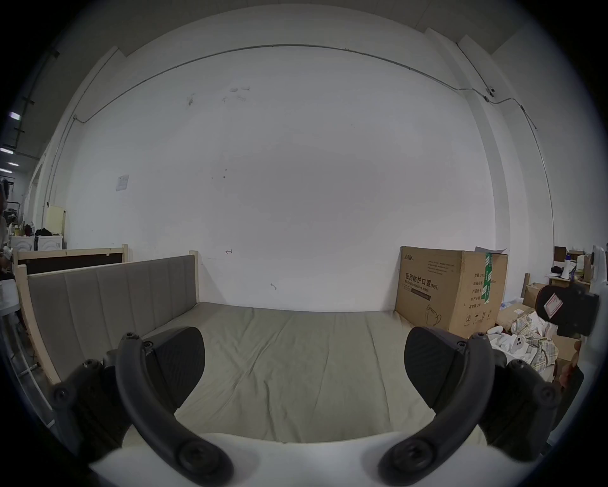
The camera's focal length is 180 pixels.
The scene depth at pixel (342, 280) is 1.23 m.
The actual distance between pixel (289, 109) and pixel (346, 106) is close to 0.48 m.
From the lens, pixel (377, 208) is about 1.23 m away.
From the viewpoint of this photo, pixel (416, 201) is 1.24 m away.
The distance between the lens and pixel (351, 289) is 1.23 m.
The estimated distance from pixel (351, 289) to pixel (168, 253) is 1.45 m.
In the real scene, pixel (342, 280) and pixel (416, 201) are separated by 0.86 m, point to point.
Pixel (289, 109) has a depth from the camera of 1.20 m.
